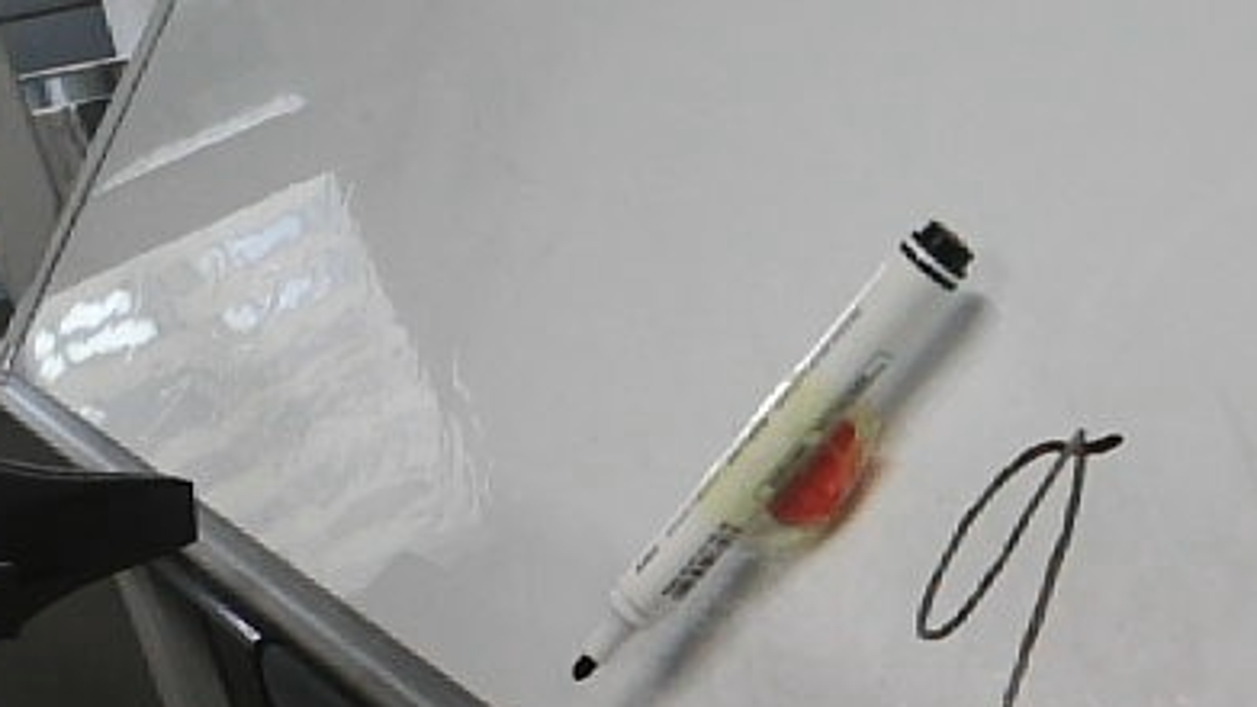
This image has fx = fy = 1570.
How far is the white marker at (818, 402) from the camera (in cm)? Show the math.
Physical size ≈ 13.9 cm
Opposite edges: (579, 681), (959, 240)
Apparent size = sqrt((959 - 579)^2 + (681 - 240)^2) = 582 px
Distance = focal length * physical size / apparent size = 1570 * 13.9 / 582 = 37.5 cm
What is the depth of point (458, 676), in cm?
45.2
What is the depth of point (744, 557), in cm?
38.2
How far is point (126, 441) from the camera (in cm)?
65.9
